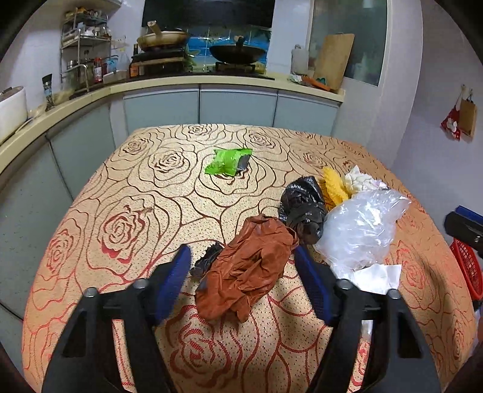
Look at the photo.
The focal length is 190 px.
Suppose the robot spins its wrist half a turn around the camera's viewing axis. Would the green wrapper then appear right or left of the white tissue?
right
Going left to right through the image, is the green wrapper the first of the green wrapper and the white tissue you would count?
yes
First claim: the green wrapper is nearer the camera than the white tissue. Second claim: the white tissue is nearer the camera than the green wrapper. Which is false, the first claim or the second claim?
the first claim
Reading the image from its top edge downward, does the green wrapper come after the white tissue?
no
